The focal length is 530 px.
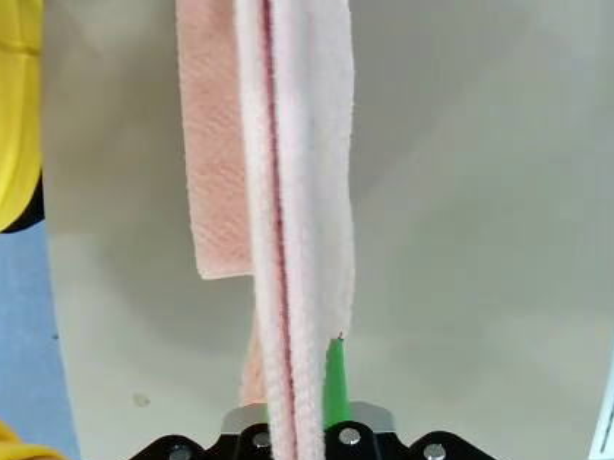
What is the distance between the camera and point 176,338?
53.2 cm

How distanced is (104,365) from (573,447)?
52.3cm

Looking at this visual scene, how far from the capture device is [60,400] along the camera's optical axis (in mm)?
1675

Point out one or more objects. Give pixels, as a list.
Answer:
- towel [293,91]

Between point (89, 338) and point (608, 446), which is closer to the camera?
point (89, 338)

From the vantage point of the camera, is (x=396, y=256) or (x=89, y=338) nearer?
(x=396, y=256)

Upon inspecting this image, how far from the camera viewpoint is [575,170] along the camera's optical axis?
0.433 meters

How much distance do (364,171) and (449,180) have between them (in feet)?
0.248

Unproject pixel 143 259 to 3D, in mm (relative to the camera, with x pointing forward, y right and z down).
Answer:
(522, -165, 30)

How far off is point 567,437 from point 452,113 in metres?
0.354

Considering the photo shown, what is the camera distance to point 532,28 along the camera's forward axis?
0.416 m

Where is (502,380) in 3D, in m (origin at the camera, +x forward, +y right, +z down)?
(0.482, 0.191, 0.148)

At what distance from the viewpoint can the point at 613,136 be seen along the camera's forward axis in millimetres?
421

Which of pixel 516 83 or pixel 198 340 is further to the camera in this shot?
pixel 198 340

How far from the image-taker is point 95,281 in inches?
21.17

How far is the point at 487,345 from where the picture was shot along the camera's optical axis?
478 millimetres

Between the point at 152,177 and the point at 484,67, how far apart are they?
327 mm

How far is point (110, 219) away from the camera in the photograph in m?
0.521
